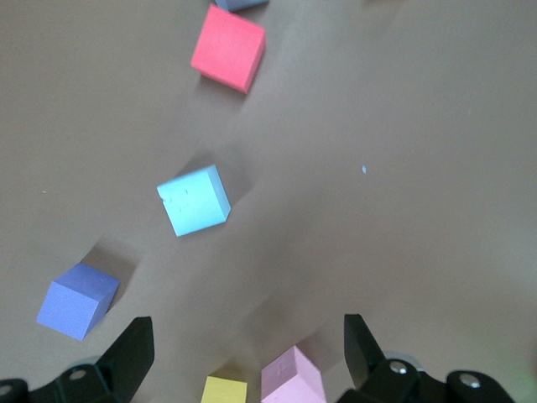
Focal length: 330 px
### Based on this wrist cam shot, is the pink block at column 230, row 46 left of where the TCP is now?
Yes

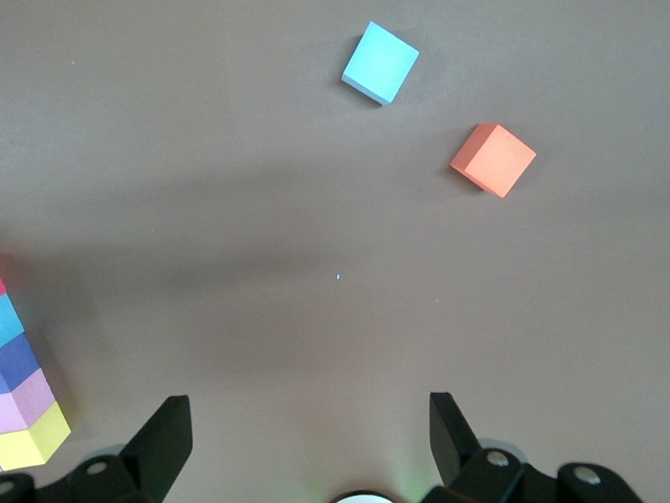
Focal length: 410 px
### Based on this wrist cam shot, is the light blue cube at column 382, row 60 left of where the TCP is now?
No

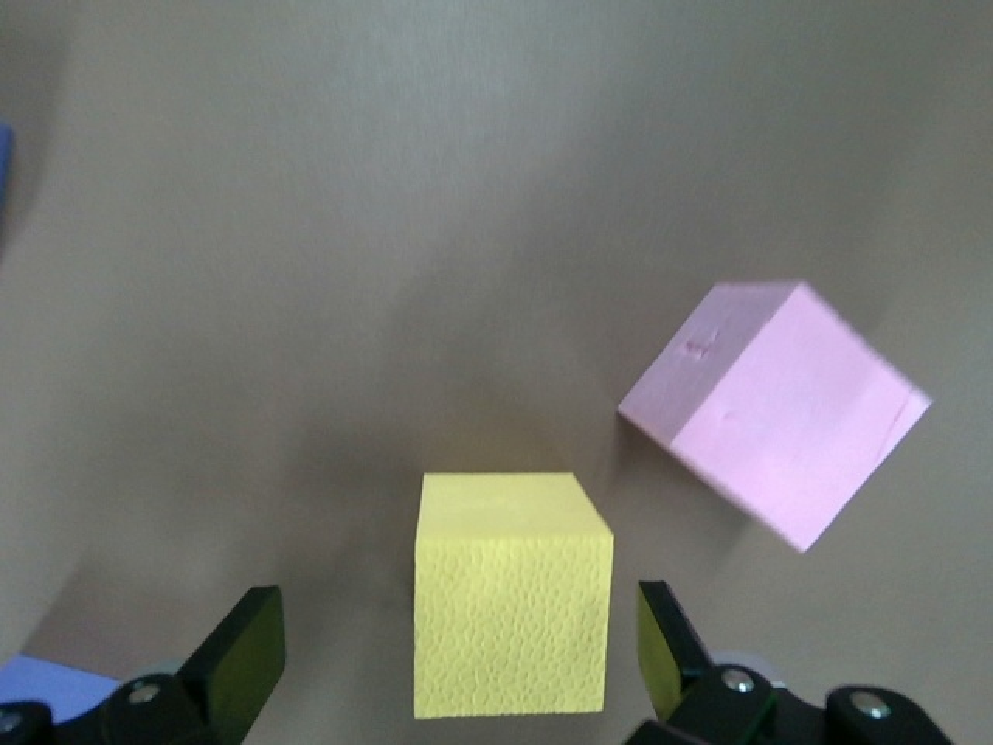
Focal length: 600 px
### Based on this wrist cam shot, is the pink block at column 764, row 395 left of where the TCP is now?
No

